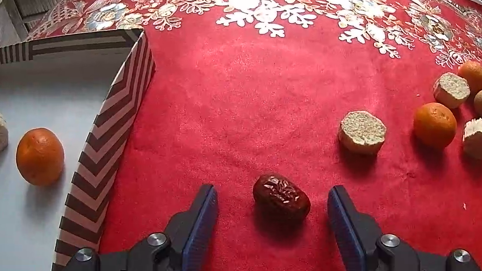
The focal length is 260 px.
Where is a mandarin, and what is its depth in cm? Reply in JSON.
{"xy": [436, 124], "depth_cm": 14.0}
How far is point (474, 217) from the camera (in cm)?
12.8
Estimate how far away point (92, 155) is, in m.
0.098
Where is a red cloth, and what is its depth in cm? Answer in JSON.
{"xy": [239, 101], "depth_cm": 16.1}
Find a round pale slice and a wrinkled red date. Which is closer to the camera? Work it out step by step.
Round pale slice: pixel (361, 133), depth ≈ 13.8 cm
Wrinkled red date: pixel (276, 193), depth ≈ 11.5 cm
Comparison: 11.5 < 13.8
Answer: wrinkled red date
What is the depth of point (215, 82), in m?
0.167
